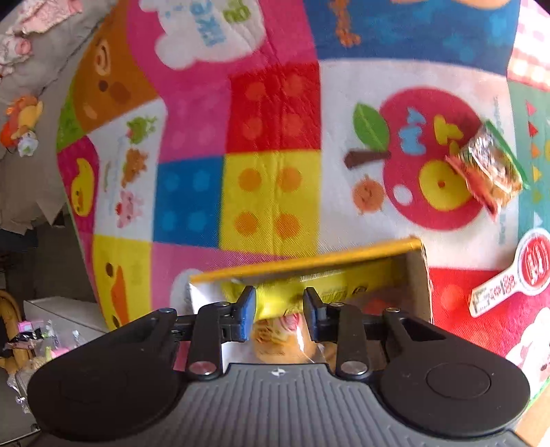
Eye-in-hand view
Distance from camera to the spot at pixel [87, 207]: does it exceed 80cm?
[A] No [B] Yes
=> A
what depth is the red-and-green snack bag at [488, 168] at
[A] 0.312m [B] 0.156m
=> B
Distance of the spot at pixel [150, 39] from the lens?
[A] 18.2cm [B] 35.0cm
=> A
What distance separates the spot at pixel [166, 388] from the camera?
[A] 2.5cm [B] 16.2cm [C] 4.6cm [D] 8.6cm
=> C
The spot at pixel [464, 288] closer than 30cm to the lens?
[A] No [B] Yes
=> B
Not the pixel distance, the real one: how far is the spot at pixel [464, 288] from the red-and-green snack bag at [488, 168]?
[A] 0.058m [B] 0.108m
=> B
